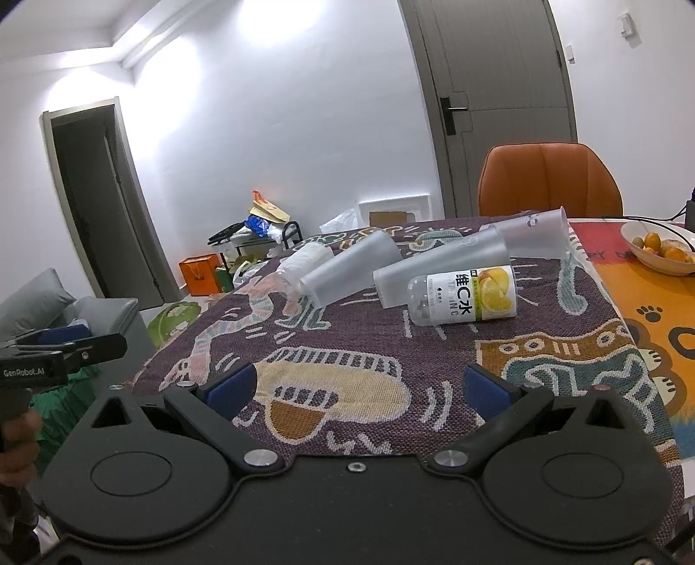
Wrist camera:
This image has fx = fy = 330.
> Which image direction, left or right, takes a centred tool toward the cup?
Right
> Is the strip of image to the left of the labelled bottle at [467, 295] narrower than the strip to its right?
No
